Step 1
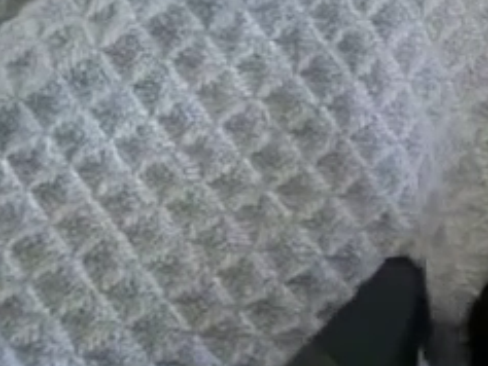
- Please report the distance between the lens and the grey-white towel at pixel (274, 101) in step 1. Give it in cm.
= 11
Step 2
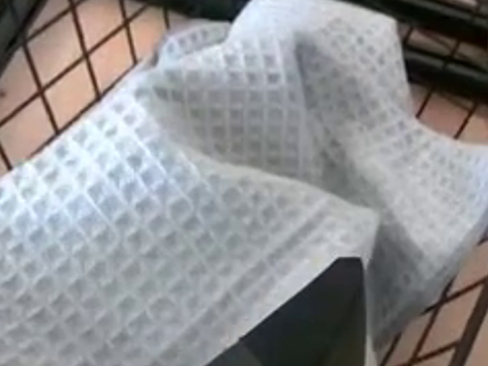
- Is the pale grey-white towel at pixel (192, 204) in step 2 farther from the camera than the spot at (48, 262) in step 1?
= yep
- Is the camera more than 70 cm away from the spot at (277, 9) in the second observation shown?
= nope
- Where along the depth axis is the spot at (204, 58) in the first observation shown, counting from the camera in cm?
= 11
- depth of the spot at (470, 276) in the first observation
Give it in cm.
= 9
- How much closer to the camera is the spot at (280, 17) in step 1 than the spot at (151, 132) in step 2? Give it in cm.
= 12
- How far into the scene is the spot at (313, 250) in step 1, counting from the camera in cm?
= 11
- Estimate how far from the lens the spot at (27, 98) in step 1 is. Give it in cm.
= 11
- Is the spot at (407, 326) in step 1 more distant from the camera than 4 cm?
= yep
